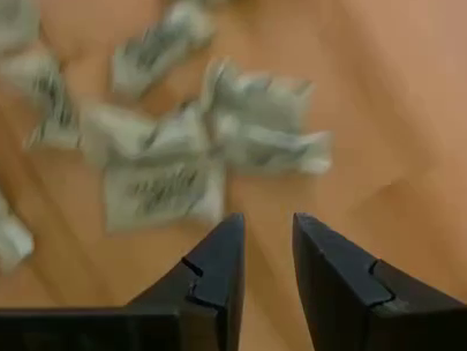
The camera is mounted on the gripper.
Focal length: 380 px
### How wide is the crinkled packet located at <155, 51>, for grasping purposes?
About 21 mm across.

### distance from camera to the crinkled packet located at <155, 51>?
Roughly 184 mm.

